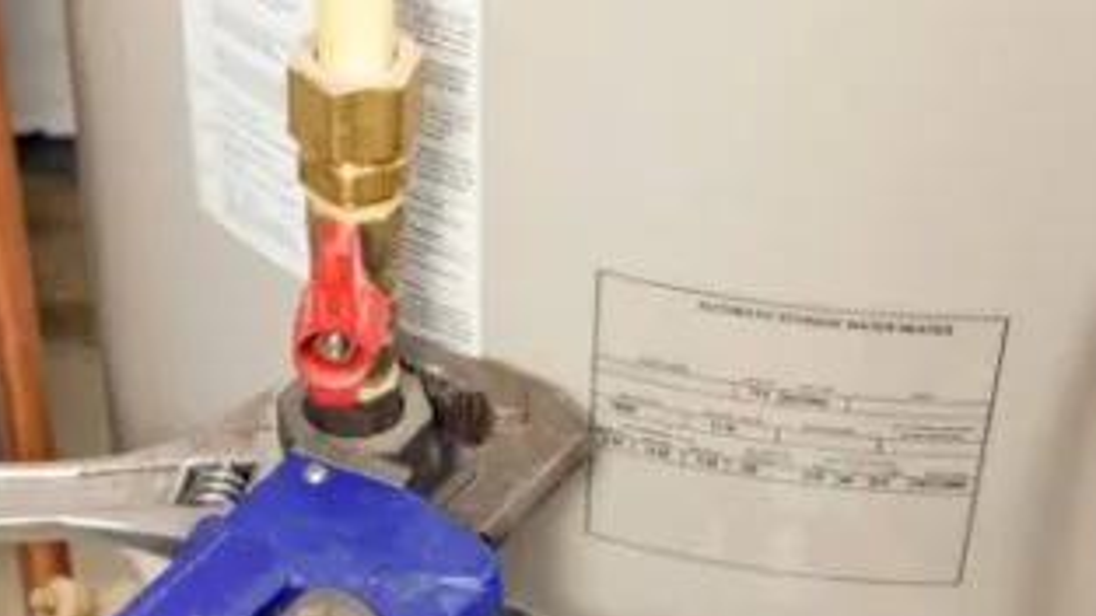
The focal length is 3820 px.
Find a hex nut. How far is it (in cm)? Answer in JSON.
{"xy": [355, 110], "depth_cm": 100.8}
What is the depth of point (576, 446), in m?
1.102
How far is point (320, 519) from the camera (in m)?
1.057
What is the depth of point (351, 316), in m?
1.052
